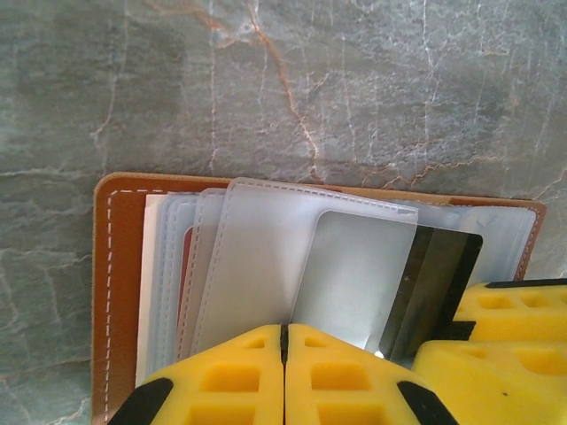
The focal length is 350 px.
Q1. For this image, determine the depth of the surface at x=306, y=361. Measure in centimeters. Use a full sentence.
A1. The camera is separated from the surface at x=306, y=361 by 7.0 cm.

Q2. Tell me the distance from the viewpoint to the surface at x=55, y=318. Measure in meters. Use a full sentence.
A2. In camera coordinates, the surface at x=55, y=318 has a depth of 0.076 m.

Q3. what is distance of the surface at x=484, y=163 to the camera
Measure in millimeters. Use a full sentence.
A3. The range from the camera to the surface at x=484, y=163 is 118 mm.

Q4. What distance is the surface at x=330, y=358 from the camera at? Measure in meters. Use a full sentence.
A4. The surface at x=330, y=358 lies at roughly 0.071 m from the camera.

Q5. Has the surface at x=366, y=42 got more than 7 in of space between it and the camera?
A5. No.

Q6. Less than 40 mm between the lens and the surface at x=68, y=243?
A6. No.

